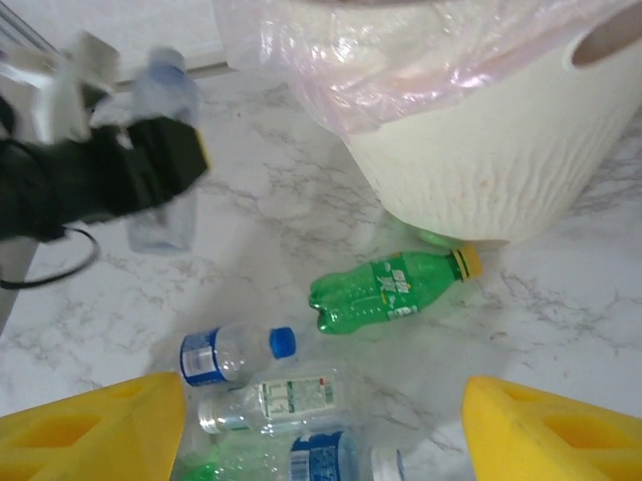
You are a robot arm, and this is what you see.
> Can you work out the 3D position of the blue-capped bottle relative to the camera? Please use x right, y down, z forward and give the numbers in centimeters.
(-9.1, 10.7, 39.3)
